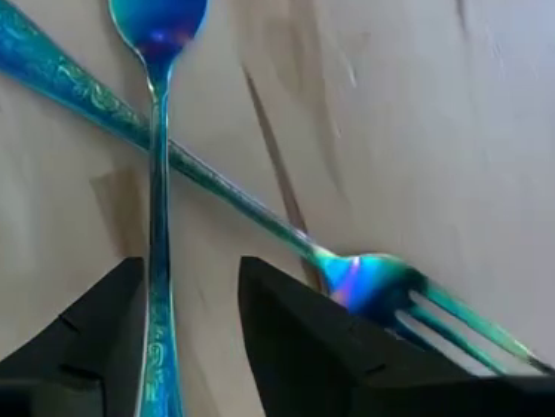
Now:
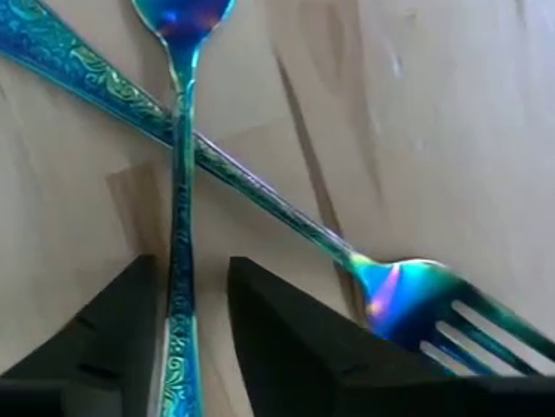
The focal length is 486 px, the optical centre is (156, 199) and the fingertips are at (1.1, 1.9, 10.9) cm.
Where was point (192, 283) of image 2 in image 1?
[169, 274]
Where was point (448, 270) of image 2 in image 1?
[403, 263]
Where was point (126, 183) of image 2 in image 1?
[110, 185]
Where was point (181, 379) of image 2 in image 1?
[161, 364]
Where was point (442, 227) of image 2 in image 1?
[398, 223]
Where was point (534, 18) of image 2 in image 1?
[477, 35]
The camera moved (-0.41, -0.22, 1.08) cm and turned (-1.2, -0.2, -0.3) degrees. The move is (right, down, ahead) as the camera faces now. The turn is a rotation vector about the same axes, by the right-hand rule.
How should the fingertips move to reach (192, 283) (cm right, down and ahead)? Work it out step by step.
Match in image 1: (169, 274)
Lens distortion: small
Corrected for the turn = (169, 274) rotated by (1.2, 0.2, 0.3) degrees = (170, 264)
Shift in x = 170 - 192 = -22 px
Pixels from centre = 170 - 156 = 14 px
Depth = (focal length * move right - pixels from centre * move ahead) / shift = (486 * (-0.41) - 14 * 1.08) / (-22) = (-199.26 - 15.12) / (-22) = -214.38 / (-22) = 9.7 cm
Right of the camera = (x - centre x) * depth / focal length = (192 - 156) * 9.7 / 486 = 0.7 cm
Down from the camera = (y - centre y) * depth / focal length = (283 - 199) * 9.7 / 486 = 1.7 cm
From the fingertips = (right, down, depth) - fingertips = (0.7, 1.7, 9.7) - (1.1, 1.9, 10.9) = (-0.4, -0.2, -1.2) cm
Is that point where the fingertips would close? yes
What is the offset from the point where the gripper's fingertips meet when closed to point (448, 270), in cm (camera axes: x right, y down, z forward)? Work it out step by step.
Match in image 1: (403, 263)
Lens distortion: small
Corrected for the turn = (403, 263) rotated by (1.2, 0.2, 0.3) degrees = (404, 254)
Shift in x = 404 - 448 = -44 px
Pixels from centre = 404 - 156 = 248 px
Depth = (focal length * move right - pixels from centre * move ahead) / shift = (486 * (-0.41) - 248 * 1.08) / (-44) = (-199.26 - 267.84) / (-44) = -467.1 / (-44) = 10.6 cm
Right of the camera = (x - centre x) * depth / focal length = (448 - 156) * 10.6 / 486 = 6.4 cm
Down from the camera = (y - centre y) * depth / focal length = (270 - 199) * 10.6 / 486 = 1.5 cm
From the fingertips = (right, down, depth) - fingertips = (6.4, 1.5, 10.6) - (1.1, 1.9, 10.9) = (5.3, -0.4, -0.3) cm
Is that point where the fingertips would close? no
